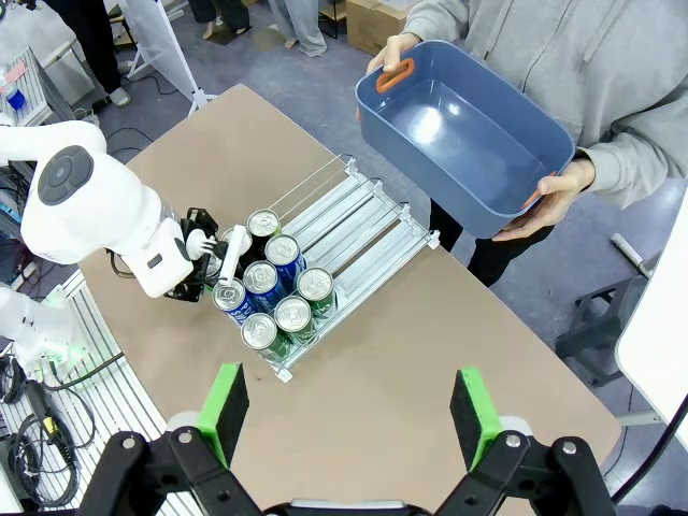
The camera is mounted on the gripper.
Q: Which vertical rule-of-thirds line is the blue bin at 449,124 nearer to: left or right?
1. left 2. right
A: 2
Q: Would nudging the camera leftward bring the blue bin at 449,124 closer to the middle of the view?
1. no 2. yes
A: 1
